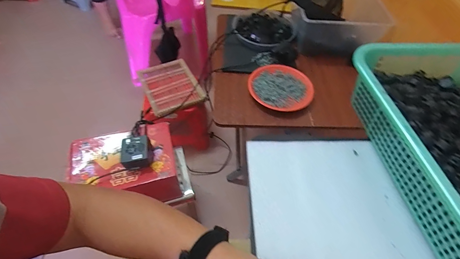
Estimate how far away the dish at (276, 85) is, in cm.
78.1
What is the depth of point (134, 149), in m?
0.675
